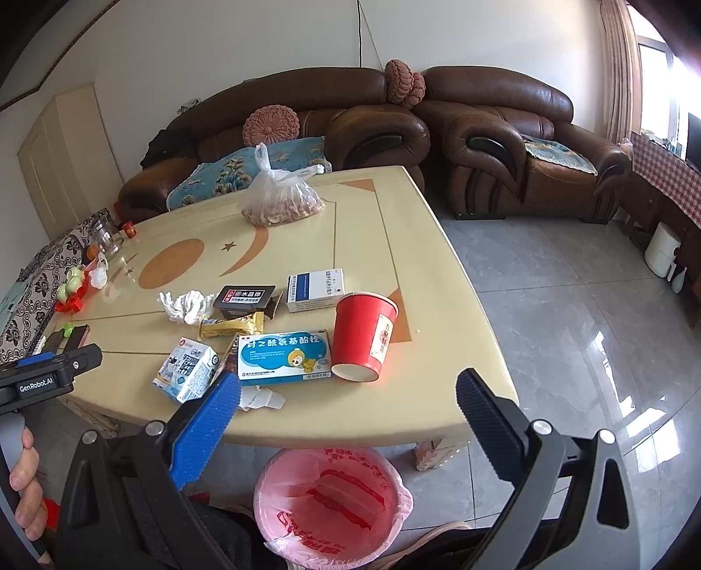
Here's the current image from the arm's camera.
[request] How far does the pink-lined bin lie from the point of view of this shot?
[reply] 0.52 metres.
[request] How far is the point at x=526, y=186 from me, looking through this camera?
[reply] 1.11 metres.
[request] Find a tapered red paper cup. Give the pixel, then the depth in m.
[reply] x=366, y=336, 0.28 metres
[request] does the blue medicine box @ x=284, y=356 sit further than 0.6 metres away from the lens
Reply YES or NO.
[reply] NO.
[request] Which of the point at x=306, y=308 and the point at x=189, y=377 is at the greater distance from the camera?
[reply] The point at x=306, y=308.
